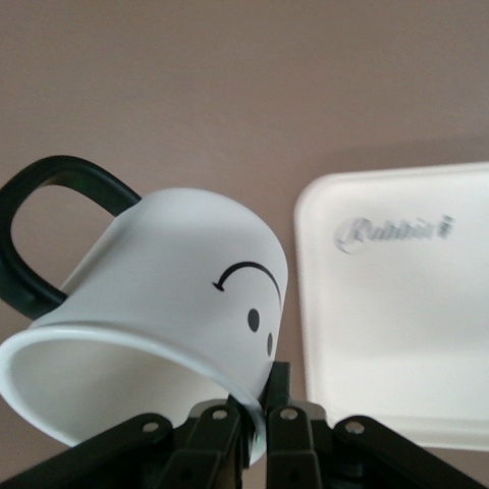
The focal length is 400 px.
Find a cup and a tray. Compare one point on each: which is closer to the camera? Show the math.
Cup: at (161, 325), depth ≈ 11.1 cm
Tray: at (455, 280), depth ≈ 29.9 cm
Depths: 11.1 < 29.9
Closer to the camera: cup
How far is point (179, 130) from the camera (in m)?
0.334
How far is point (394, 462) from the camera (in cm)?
9.5
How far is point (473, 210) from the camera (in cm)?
28.9
